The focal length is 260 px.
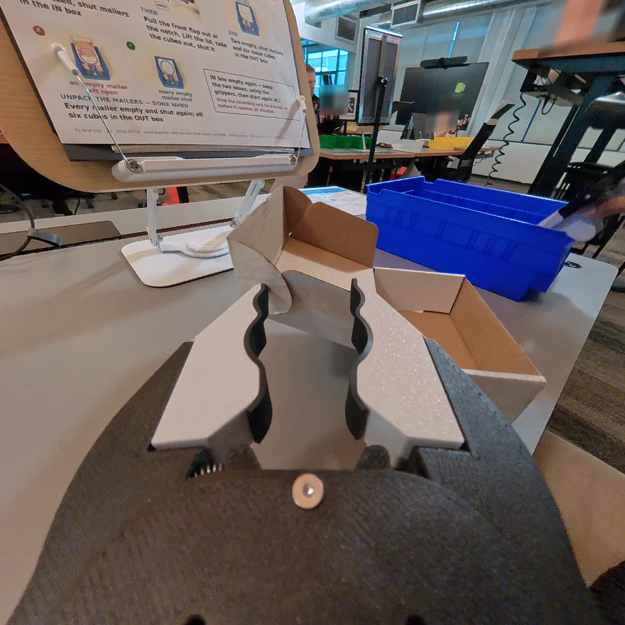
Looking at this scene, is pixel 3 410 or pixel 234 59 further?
pixel 234 59

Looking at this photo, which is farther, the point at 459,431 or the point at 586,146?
the point at 586,146

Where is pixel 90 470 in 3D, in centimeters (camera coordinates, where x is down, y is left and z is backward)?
(3.4, 4.8, -5.7)

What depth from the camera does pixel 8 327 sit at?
10.27 inches

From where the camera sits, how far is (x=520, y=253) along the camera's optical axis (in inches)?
13.15

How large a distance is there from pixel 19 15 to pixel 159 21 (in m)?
0.107

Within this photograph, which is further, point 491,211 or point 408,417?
point 491,211

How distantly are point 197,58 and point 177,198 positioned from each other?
9.787ft

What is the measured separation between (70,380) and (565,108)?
7.309 m

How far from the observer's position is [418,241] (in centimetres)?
42.6

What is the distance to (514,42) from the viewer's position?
196.26 inches

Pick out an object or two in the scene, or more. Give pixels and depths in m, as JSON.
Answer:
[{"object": "open mailer", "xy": [439, 324], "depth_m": 0.301}]

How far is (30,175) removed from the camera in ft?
5.081

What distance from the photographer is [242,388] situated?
75 millimetres

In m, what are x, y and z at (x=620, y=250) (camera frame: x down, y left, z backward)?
(-0.637, -3.164, -2.695)

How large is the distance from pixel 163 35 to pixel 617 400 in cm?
185.1

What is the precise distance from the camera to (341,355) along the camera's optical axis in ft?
0.855

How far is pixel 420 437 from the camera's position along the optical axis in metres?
0.064
